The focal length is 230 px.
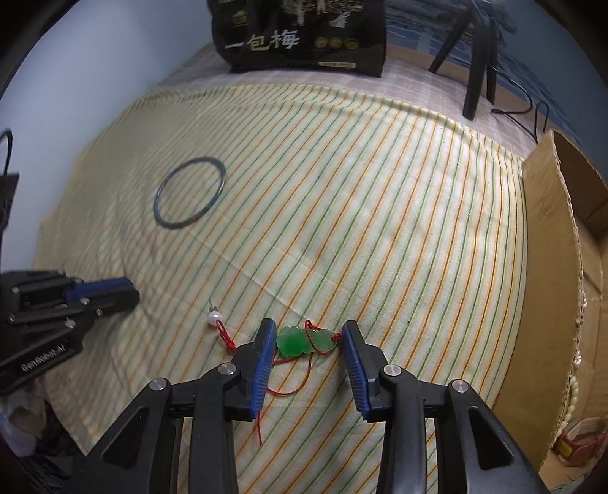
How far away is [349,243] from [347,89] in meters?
0.19

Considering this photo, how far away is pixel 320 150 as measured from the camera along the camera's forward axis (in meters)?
0.17

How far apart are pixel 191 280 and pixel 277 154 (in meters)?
0.11

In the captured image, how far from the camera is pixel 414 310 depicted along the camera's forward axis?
11.9 cm

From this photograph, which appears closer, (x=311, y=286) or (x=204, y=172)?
(x=311, y=286)

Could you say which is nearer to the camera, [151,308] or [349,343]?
[349,343]

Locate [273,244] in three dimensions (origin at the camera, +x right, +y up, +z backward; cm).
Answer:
(-2.0, 1.2, -14.3)

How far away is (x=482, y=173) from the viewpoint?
146 mm

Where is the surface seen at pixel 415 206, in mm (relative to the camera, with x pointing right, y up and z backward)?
(74, 39, -142)

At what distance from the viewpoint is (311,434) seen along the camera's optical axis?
0.336 ft

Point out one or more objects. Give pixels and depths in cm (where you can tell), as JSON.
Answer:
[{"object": "cardboard box", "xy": [562, 266]}, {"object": "green jade pendant", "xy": [304, 341], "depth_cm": 11.8}, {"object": "pearl earring", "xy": [213, 316], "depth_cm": 12.8}, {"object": "black bag", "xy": [300, 34]}]

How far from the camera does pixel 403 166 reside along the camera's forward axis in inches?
6.06

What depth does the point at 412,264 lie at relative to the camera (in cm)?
12.8

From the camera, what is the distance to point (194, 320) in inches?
5.19

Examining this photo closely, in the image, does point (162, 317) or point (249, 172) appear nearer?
point (162, 317)

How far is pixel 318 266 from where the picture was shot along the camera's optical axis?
13.5 cm

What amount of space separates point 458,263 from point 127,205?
0.28 metres

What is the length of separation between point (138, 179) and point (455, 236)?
286mm
